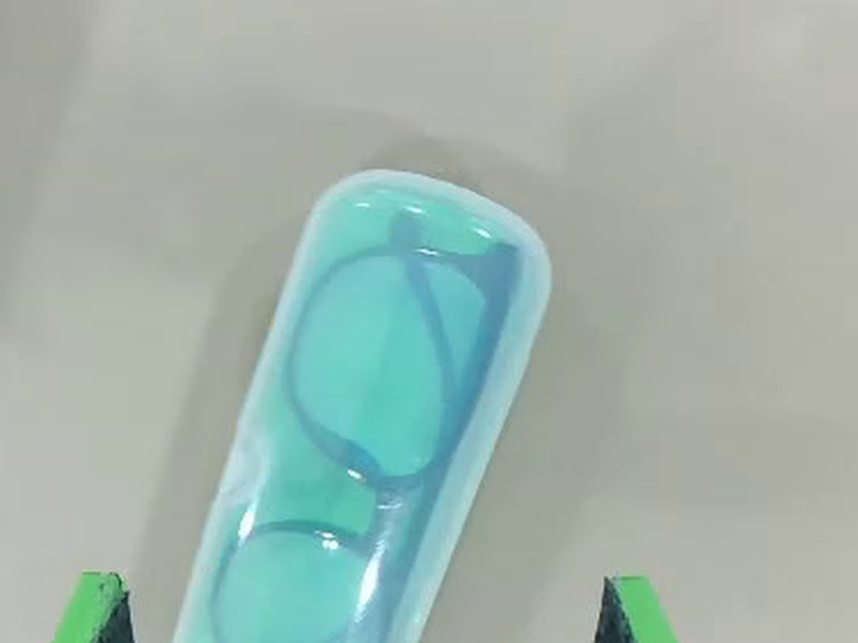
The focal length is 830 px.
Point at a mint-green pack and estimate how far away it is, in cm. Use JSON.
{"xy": [362, 506], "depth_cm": 21.3}
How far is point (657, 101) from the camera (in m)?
0.21
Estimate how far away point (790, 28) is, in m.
0.21
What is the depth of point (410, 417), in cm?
20.8
